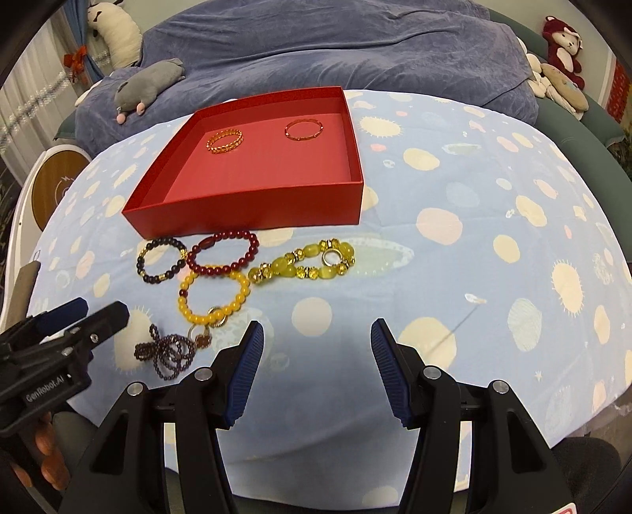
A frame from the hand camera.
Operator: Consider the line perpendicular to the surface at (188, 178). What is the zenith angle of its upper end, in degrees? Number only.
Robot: 2
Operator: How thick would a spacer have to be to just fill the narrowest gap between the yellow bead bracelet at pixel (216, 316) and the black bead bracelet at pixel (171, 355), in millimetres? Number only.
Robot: 13
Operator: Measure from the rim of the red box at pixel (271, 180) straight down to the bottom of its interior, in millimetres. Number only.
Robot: 48
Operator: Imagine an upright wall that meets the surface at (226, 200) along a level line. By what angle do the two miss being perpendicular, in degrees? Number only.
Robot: 89
